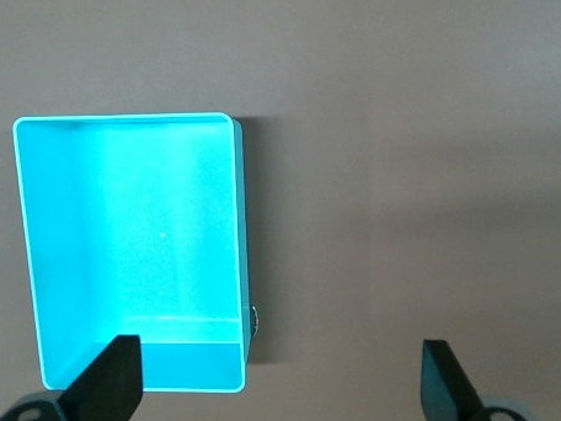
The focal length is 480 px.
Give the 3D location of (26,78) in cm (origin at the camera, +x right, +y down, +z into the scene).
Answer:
(-32.3, -16.9, 61.8)

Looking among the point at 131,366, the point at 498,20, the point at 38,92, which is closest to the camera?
the point at 131,366

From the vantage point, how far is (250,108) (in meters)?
0.599

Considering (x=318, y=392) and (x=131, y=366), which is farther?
(x=318, y=392)

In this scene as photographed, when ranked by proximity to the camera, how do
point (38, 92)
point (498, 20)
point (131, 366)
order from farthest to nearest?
point (38, 92)
point (498, 20)
point (131, 366)

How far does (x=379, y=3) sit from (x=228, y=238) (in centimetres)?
35.1

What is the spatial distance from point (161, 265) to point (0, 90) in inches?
11.96

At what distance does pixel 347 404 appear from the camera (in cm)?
66.7

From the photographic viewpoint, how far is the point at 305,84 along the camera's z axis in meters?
0.586

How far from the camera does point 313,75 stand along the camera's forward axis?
1.912ft

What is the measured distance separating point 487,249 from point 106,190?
1.650 ft

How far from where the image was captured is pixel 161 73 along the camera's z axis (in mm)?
600

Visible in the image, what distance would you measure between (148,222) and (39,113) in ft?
0.641

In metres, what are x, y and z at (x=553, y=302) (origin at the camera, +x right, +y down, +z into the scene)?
(0.360, 0.121, 0.611)

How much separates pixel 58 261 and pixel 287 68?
364 millimetres

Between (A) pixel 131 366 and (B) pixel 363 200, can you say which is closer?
(A) pixel 131 366

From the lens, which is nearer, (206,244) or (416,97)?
(416,97)

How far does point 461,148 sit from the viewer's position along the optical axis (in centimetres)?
58.3

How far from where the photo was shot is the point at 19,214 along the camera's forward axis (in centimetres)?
65.5

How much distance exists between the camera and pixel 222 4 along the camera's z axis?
0.576 metres

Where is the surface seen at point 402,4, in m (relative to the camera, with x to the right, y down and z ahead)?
(0.148, -0.250, 0.555)

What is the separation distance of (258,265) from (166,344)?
0.170 meters

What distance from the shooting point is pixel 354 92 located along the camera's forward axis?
0.582 meters
